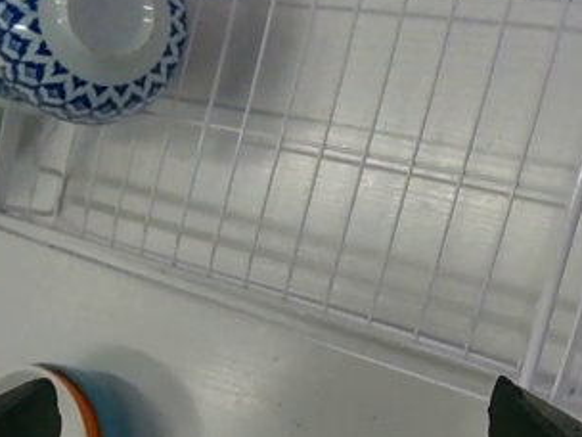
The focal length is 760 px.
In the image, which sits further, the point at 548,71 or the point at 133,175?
the point at 133,175

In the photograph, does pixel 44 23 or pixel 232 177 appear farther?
pixel 232 177

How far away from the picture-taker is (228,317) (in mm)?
477

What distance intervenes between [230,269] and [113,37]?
157 mm

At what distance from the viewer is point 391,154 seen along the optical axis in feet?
1.414

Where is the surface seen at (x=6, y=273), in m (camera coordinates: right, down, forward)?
(-0.223, 0.043, 0.590)

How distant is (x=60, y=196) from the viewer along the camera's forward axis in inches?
22.17

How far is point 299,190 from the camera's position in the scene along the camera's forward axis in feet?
1.506

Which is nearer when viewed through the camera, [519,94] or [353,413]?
[519,94]

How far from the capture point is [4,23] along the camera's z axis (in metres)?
0.403

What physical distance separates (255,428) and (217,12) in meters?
0.268

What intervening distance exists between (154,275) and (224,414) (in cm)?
10.8

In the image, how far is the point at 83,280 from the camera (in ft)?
1.793

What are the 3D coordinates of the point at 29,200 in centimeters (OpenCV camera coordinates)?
(-20.0, -1.3, 58.1)

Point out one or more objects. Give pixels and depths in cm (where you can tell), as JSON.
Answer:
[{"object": "rack", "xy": [435, 137], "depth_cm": 41.8}, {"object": "white bowl", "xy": [71, 434]}]

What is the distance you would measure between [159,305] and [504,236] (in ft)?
0.774

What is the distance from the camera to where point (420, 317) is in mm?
409

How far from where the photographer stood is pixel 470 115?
1.343 ft
